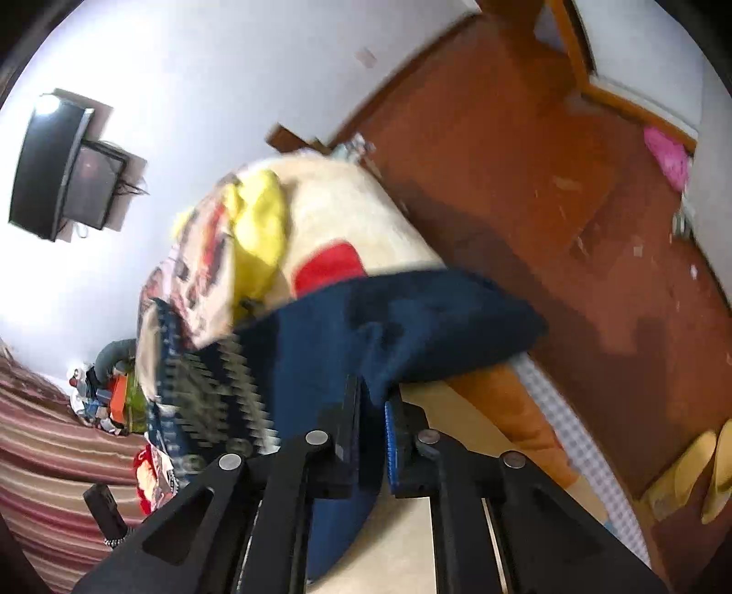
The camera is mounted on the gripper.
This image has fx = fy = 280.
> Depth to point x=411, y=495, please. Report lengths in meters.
0.064 m, roughly.
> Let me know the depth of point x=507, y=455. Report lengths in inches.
Its depth is about 2.5 in.
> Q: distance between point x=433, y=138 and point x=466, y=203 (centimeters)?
Straight line: 37.2 cm.
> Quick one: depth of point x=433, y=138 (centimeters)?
It's 93.0 cm away.
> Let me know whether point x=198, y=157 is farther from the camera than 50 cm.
Yes
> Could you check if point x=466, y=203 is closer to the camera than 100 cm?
Yes
